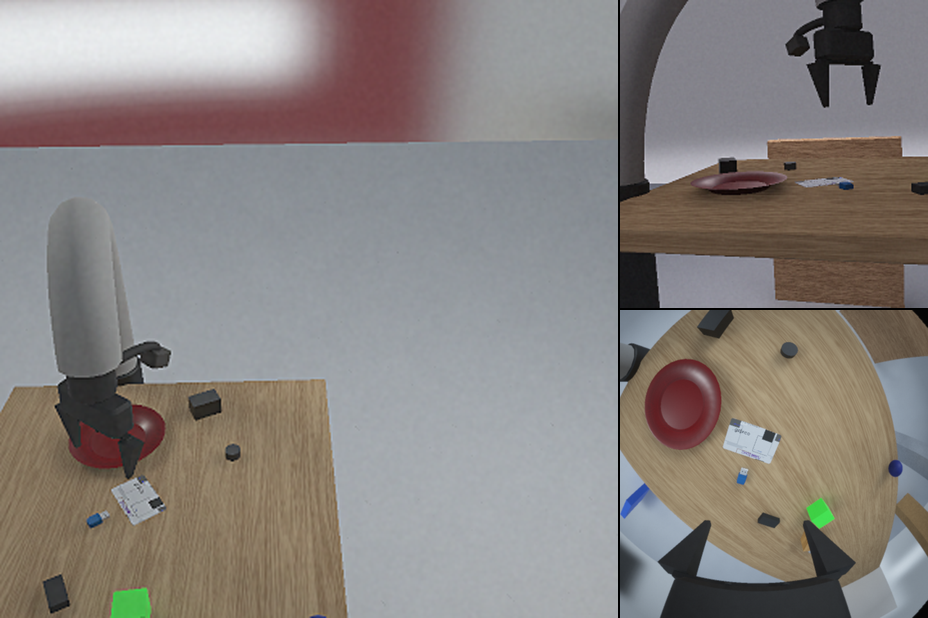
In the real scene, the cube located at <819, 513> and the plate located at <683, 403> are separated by 32 cm, point to point.
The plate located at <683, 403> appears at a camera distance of 18 cm.
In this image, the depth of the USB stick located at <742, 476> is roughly 23 cm.
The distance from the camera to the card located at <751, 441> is 22 cm.
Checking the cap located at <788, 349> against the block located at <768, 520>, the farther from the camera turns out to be the block.
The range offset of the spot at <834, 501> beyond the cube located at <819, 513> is 4 cm.
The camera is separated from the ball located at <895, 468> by 24 cm.
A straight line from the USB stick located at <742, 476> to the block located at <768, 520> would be 12 cm long.
